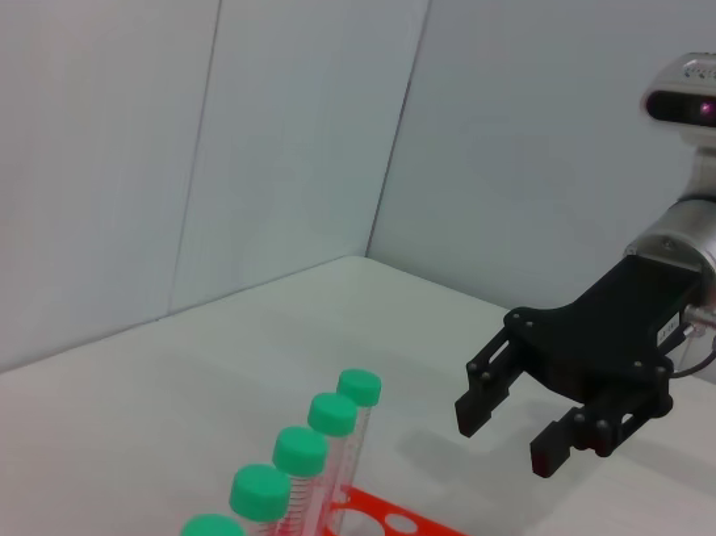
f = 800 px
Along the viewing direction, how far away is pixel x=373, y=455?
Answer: Roughly 54.3 centimetres
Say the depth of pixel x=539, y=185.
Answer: Roughly 91.7 centimetres
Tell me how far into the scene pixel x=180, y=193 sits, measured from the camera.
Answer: Roughly 63.9 centimetres
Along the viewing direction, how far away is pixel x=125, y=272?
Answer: Roughly 61.1 centimetres
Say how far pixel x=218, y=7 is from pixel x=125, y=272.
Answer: Roughly 21.2 centimetres
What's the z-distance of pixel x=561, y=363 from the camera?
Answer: Roughly 41.9 centimetres
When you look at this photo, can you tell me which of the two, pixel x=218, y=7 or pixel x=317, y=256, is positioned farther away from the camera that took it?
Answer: Pixel x=317, y=256
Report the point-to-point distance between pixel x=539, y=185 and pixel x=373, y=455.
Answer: Roughly 47.5 centimetres
